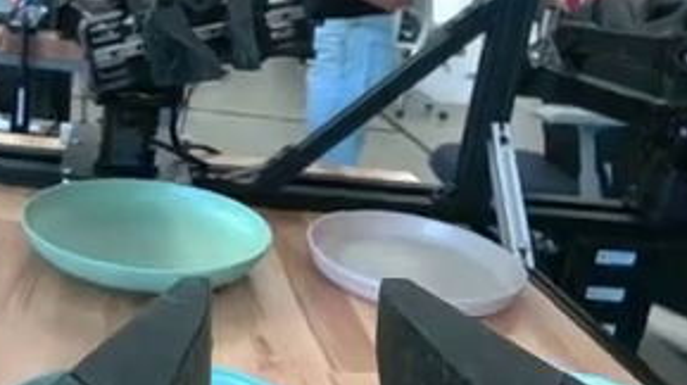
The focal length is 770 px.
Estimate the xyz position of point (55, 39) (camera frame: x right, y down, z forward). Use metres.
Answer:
(-0.663, -0.353, 1.693)

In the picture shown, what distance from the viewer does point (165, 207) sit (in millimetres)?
682

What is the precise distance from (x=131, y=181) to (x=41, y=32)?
1191mm

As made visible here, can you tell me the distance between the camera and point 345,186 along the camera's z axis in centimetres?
83.6

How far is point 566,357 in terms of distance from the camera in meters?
0.584

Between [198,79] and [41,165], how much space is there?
0.275 m

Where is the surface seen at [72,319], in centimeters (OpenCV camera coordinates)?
(-18.2, 8.5, 49.7)

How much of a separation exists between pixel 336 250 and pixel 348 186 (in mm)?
156

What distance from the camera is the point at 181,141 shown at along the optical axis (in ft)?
2.723

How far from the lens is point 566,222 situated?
2.882ft

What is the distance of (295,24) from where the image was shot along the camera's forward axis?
2.056 ft

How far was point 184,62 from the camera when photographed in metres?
0.557

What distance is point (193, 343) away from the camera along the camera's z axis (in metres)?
0.081

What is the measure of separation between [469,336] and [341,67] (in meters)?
2.132

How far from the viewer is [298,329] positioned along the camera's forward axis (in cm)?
55.0

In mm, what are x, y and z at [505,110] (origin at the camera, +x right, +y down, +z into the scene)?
(161, -85, 819)
